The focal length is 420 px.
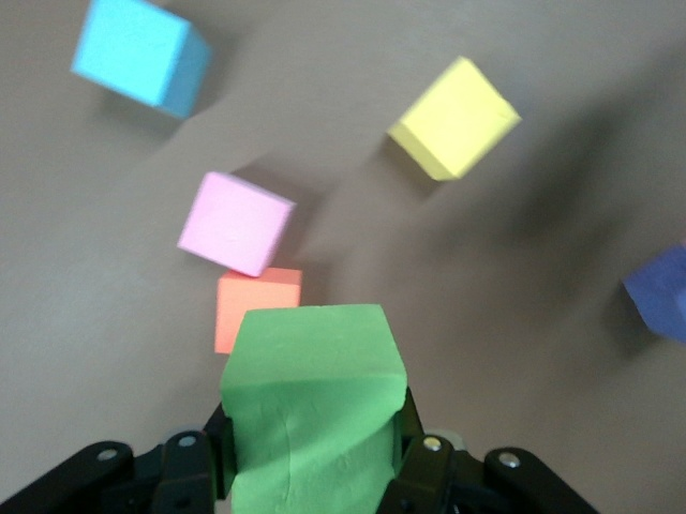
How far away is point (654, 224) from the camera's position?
0.384 meters

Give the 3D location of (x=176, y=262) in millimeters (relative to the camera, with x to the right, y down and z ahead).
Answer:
(-150, 1, 367)

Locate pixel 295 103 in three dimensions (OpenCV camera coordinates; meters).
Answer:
(-0.043, -0.133, 0.349)

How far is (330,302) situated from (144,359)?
179 millimetres

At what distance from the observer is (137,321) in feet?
1.225

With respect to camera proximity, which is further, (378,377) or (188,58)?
(188,58)

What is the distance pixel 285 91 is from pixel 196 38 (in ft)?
0.254

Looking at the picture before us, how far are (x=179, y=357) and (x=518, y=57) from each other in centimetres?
40.1

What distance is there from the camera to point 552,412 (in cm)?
41.2

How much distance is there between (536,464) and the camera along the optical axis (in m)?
0.104

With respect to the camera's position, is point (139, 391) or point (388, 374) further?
point (139, 391)

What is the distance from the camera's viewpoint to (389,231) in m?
0.372

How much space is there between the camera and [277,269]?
1.159 ft

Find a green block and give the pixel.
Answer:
[312,413]

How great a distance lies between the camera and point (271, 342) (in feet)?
0.495

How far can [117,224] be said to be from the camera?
358mm

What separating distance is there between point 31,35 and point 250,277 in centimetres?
26.2
